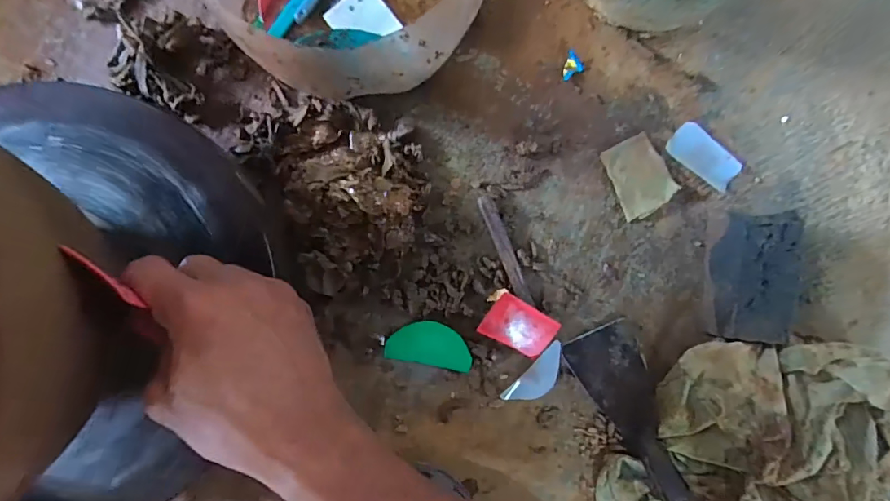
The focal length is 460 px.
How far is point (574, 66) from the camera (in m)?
0.470
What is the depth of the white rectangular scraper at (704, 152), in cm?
47.7
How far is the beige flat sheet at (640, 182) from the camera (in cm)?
46.9
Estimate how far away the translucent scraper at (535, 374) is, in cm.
45.3
